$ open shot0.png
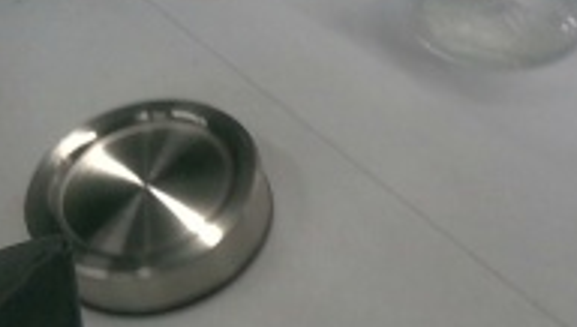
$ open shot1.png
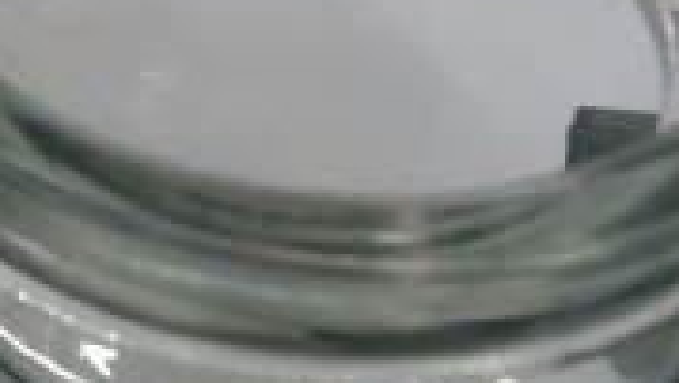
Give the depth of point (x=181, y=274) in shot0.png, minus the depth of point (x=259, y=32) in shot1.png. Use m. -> -0.043 metres
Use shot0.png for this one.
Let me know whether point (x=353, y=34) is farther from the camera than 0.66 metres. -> No
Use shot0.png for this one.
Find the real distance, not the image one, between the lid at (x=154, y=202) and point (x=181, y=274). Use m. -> 0.025 metres
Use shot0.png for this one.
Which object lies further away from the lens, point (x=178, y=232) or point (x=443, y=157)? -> Point (x=443, y=157)
